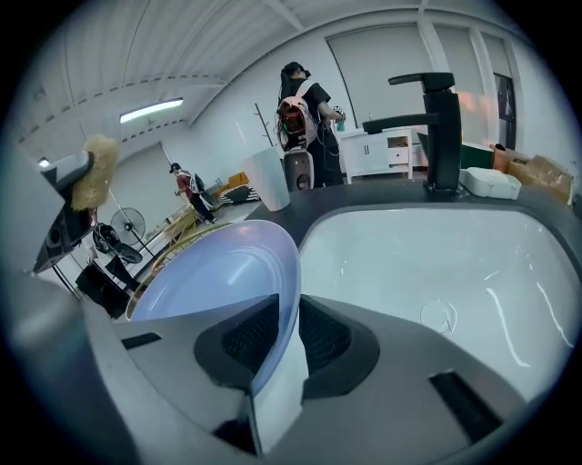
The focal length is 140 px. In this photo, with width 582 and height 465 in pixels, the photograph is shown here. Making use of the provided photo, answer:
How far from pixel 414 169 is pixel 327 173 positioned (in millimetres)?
1990

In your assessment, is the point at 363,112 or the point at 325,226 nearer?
the point at 325,226

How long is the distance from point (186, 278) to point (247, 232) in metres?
0.120

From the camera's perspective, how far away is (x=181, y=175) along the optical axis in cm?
225.2

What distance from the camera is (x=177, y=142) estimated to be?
282.0 centimetres

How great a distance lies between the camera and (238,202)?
3.287 metres

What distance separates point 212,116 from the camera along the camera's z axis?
2.607m

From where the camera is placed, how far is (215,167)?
11.934ft

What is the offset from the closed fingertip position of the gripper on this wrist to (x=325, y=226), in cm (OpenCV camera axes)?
(5.9, -5.8, 10.5)

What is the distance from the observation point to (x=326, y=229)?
0.677ft

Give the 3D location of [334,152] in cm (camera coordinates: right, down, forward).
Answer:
(36.7, -67.2, 106.4)

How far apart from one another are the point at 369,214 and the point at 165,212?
4.579 m

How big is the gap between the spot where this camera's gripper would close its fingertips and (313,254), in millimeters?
84

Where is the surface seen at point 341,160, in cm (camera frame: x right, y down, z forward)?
(92.4, -129.5, 230.8)

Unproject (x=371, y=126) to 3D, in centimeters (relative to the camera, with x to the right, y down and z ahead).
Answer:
(11.1, -14.4, 14.9)

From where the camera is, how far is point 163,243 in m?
2.524

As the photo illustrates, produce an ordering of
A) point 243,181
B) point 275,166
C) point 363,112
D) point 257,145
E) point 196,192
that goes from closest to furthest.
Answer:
point 275,166 < point 363,112 < point 196,192 < point 257,145 < point 243,181

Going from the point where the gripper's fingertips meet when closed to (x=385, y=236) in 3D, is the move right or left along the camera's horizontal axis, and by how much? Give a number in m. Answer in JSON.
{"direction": "right", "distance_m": 0.127}

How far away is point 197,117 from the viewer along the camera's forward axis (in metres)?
2.716

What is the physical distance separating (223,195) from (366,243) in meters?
3.943

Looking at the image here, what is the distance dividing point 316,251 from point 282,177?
0.171 m

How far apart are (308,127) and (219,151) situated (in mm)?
3426

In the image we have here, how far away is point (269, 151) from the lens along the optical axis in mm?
233

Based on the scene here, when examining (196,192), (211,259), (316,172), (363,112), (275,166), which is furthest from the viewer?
(196,192)

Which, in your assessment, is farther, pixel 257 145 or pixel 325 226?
pixel 257 145
